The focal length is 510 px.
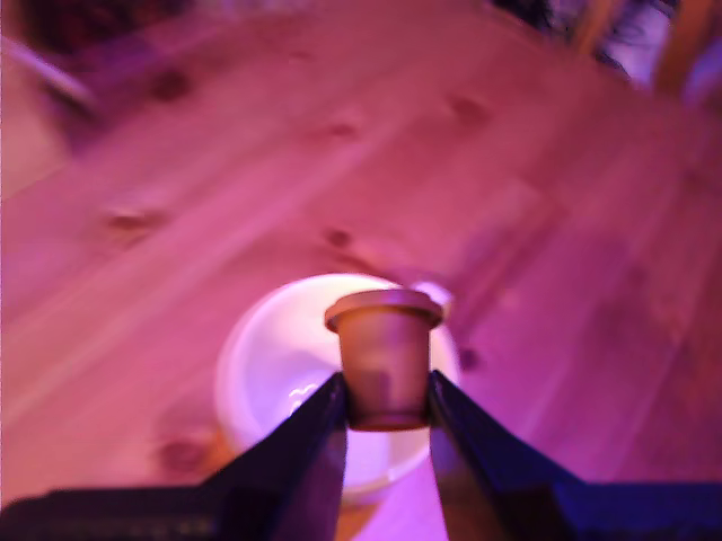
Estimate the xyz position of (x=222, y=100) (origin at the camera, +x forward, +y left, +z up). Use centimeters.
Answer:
(38.9, 10.8, 13.3)

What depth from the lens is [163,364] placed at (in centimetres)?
25.9

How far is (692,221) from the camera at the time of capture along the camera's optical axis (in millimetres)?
361

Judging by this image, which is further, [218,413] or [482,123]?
[482,123]

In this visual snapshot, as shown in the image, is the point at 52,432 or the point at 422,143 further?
the point at 422,143

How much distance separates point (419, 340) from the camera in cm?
12.3

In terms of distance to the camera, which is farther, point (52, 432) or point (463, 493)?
point (52, 432)

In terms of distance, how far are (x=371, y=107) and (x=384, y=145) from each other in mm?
46

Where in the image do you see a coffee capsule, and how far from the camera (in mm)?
(385,355), 119 mm

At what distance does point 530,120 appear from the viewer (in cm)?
41.4

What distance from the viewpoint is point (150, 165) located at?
341 millimetres

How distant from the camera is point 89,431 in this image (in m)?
0.236

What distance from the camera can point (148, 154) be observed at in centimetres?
34.6

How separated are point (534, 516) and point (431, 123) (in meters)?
0.373

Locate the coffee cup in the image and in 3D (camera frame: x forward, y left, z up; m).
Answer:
(266, 360), at (0.199, 0.038, -0.033)

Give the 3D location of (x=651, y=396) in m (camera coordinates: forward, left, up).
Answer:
(0.276, -0.155, -0.066)

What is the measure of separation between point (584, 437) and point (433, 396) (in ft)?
0.606

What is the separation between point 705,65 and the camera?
19.69 inches

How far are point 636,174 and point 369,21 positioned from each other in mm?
274
